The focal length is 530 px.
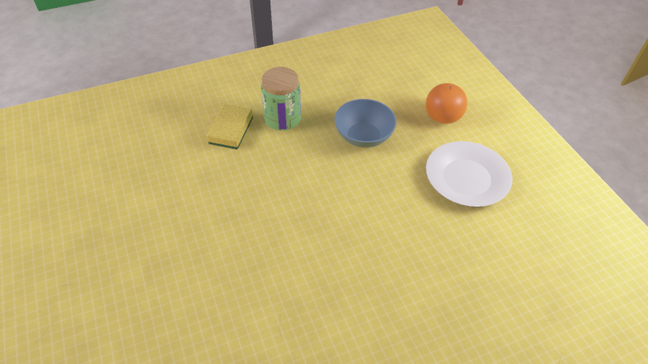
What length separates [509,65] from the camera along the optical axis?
2628 millimetres

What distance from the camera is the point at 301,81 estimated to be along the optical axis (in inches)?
45.84

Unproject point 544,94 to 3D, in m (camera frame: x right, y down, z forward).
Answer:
(1.034, -0.409, 2.493)

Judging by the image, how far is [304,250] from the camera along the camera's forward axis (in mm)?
893

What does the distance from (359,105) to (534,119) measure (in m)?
0.366

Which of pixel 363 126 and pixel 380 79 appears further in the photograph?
pixel 380 79

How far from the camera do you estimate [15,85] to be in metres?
2.482

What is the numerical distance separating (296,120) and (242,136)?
0.111 m

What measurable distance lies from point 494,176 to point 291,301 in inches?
17.66

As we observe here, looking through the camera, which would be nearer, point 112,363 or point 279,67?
point 112,363

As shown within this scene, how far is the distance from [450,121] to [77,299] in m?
0.741

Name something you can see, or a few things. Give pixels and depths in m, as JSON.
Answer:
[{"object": "plate", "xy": [469, 173], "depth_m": 1.000}, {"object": "bowl", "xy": [365, 122], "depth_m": 1.080}, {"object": "jar", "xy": [280, 98], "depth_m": 0.997}, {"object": "sponge", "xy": [230, 126], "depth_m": 1.039}]

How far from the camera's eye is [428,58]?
122.3 centimetres

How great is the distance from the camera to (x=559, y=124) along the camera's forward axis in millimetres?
2370

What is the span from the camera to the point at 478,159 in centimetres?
101.8

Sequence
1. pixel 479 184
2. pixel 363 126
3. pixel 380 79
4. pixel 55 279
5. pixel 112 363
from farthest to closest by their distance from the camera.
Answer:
pixel 380 79 → pixel 363 126 → pixel 479 184 → pixel 55 279 → pixel 112 363

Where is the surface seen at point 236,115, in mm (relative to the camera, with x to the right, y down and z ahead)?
(-174, -133, 1059)

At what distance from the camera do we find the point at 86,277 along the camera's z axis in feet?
2.806
